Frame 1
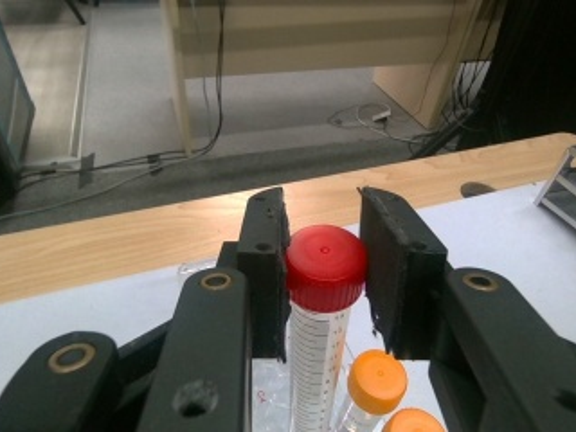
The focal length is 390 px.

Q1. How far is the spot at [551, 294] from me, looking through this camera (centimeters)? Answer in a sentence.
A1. The spot at [551, 294] has a depth from the camera of 33.4 cm.

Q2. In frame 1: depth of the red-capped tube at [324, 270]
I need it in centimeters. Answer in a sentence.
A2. From where the picture was taken, the red-capped tube at [324, 270] is about 9.3 cm away.

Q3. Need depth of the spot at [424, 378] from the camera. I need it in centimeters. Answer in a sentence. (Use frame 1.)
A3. In camera coordinates, the spot at [424, 378] has a depth of 26.9 cm.

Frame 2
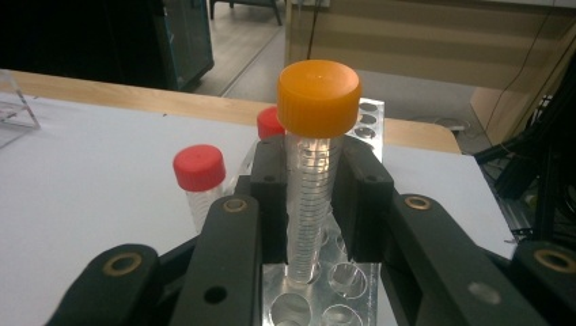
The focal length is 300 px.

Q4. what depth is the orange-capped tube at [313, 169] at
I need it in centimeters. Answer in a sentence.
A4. Along the camera's viewing axis, the orange-capped tube at [313, 169] is 8.3 cm out.

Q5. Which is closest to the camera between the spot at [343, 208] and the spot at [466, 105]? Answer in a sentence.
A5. Between the spot at [343, 208] and the spot at [466, 105], the one more in the foreground is the spot at [343, 208].

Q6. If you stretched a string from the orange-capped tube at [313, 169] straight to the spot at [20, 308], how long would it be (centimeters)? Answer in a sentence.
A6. The distance of the orange-capped tube at [313, 169] from the spot at [20, 308] is about 24.5 cm.

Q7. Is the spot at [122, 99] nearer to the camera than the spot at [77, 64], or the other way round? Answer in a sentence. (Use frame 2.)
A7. Between the spot at [77, 64] and the spot at [122, 99], the lens is nearest to the spot at [122, 99].

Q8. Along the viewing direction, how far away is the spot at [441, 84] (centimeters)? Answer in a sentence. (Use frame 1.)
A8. The camera is separated from the spot at [441, 84] by 169.8 cm.

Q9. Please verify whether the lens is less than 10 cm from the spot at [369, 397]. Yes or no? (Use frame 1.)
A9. No

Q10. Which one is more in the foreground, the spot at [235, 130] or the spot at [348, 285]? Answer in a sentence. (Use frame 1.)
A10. Of the spot at [235, 130] and the spot at [348, 285], the lower depth value goes to the spot at [348, 285].

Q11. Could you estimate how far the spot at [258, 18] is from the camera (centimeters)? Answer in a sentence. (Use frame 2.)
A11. The estimated depth of the spot at [258, 18] from the camera is 336.3 cm.

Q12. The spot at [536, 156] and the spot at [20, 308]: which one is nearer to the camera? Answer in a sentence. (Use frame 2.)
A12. Between the spot at [536, 156] and the spot at [20, 308], the one more in the foreground is the spot at [20, 308].

